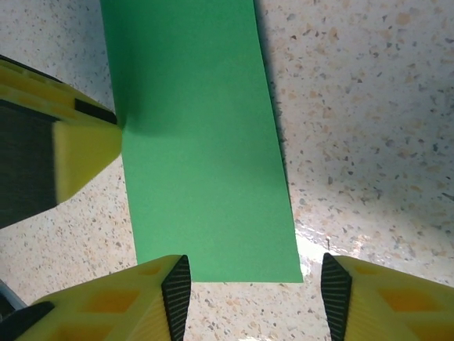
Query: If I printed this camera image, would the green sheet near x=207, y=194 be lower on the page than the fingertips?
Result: No.
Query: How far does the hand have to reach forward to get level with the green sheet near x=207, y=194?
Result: 66 mm.
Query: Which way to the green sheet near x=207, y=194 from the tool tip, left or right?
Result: Left.
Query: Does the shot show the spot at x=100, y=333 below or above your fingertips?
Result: Below.
